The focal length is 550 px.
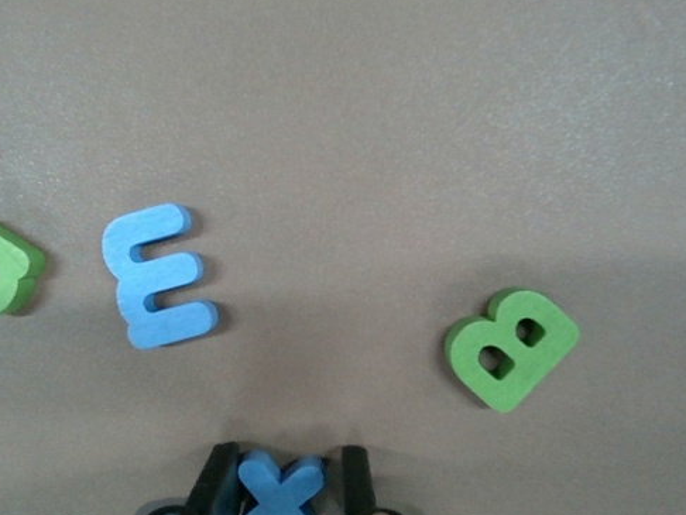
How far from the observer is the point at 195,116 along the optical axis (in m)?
0.149

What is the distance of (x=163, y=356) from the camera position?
0.152m

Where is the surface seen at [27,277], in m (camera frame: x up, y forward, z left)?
(-0.005, 0.146, 0.087)

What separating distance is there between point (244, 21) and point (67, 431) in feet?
0.412

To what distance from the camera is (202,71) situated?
149 mm

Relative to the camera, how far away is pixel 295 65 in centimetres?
14.8

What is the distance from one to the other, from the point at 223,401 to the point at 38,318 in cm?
5.8

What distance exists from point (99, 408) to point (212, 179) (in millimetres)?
73

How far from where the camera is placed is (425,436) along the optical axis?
15.2 centimetres

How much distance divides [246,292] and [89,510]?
0.081 metres

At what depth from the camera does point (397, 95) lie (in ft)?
0.488

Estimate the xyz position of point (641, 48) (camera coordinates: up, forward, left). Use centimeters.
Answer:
(5.4, 14.8, -7.7)

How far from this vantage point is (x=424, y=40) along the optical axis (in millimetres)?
148

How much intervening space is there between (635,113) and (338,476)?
0.417ft

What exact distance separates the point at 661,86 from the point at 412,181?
6.9 cm

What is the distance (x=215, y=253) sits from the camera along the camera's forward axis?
0.494ft

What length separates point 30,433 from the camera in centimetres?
15.3

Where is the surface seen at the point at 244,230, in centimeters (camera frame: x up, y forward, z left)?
(0.7, 15.0, 2.7)
